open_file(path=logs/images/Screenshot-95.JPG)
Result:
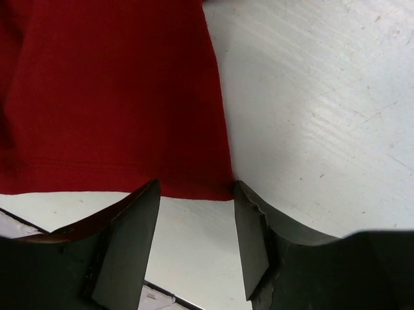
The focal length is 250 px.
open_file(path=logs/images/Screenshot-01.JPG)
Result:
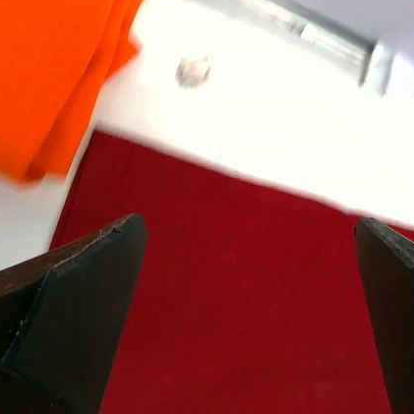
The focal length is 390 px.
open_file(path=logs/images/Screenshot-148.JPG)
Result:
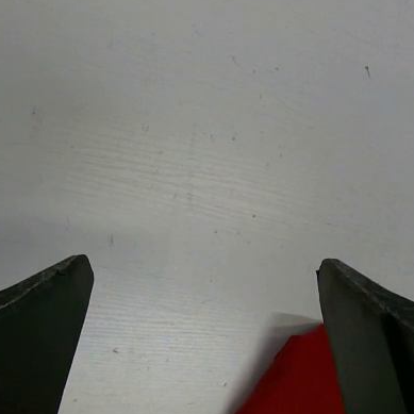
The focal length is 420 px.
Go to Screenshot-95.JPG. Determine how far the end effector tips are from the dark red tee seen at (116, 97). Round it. 0.07 m
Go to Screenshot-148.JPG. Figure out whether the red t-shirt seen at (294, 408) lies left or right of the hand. right
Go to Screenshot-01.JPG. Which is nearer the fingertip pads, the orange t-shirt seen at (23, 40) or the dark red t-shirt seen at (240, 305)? the dark red t-shirt
